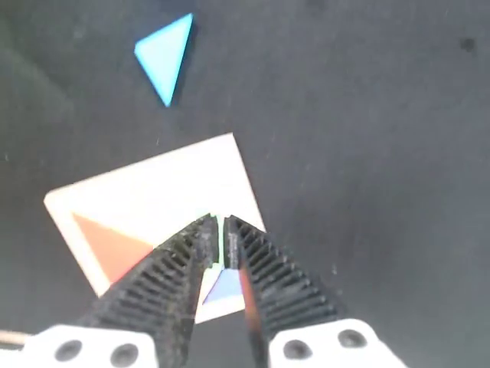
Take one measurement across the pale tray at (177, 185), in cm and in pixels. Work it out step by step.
Real size ≈ 12.9 cm
Opposite edges: (68, 246), (246, 175)
Size in the image = sqrt((246 - 68)^2 + (246 - 175)^2) = 192 px
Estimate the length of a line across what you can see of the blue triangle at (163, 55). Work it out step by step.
Real size ≈ 2.8 cm
Opposite edges: (134, 48), (182, 61)
Size in the image = sqrt((182 - 134)^2 + (61 - 48)^2) = 50 px
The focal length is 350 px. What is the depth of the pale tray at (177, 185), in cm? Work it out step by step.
Distance = focal length * real size / size in the image = 350 * 12.9 / 192 = 23.5 cm
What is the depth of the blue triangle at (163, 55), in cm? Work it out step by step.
Distance = focal length * real size / size in the image = 350 * 2.8 / 50 = 19.6 cm
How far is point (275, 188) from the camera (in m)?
0.240
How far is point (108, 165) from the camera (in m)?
0.222
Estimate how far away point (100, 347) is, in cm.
7.1
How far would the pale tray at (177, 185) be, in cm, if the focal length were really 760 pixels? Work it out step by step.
Distance = focal length * real size / size in the image = 760 * 12.9 / 192 = 51.1 cm
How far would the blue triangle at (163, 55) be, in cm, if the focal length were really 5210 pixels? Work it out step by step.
Distance = focal length * real size / size in the image = 5210 * 2.8 / 50 = 291.8 cm
